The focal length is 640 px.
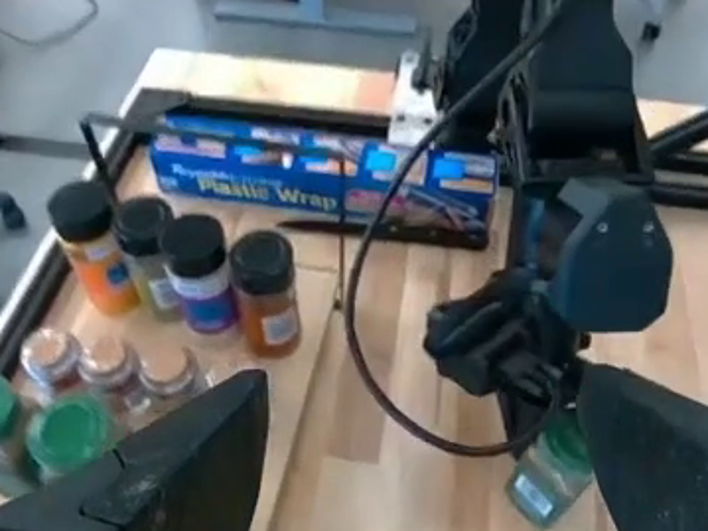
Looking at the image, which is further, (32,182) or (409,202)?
(32,182)

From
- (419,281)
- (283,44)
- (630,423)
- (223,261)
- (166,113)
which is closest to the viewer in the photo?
(630,423)

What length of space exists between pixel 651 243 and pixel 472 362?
0.127 meters

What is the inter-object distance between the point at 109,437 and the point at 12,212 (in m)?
1.526

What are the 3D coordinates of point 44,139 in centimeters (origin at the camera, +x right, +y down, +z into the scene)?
(-92.1, -37.5, 190.9)

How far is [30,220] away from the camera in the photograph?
1.706 m

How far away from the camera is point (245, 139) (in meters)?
0.626

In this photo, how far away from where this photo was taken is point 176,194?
0.671 m

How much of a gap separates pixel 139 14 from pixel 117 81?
39.8 cm

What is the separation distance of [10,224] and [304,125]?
49.71 inches

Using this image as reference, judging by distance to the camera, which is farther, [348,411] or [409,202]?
[409,202]

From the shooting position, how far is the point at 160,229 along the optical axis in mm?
447

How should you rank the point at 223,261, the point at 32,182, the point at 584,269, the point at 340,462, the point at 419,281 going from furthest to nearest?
the point at 32,182
the point at 419,281
the point at 340,462
the point at 223,261
the point at 584,269

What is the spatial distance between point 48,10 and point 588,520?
2535 millimetres

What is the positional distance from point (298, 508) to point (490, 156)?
37.9 centimetres

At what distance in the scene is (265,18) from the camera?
2.280 m

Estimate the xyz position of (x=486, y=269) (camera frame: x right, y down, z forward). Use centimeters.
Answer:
(12.8, 0.4, 61.7)

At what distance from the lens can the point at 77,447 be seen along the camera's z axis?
346 mm

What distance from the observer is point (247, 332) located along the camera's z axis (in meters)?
0.486

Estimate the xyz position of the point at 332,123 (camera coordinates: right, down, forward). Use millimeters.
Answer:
(-24, -161, 731)

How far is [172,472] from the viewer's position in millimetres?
67

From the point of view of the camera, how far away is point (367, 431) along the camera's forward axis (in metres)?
0.513

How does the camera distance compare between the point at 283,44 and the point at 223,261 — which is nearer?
the point at 223,261
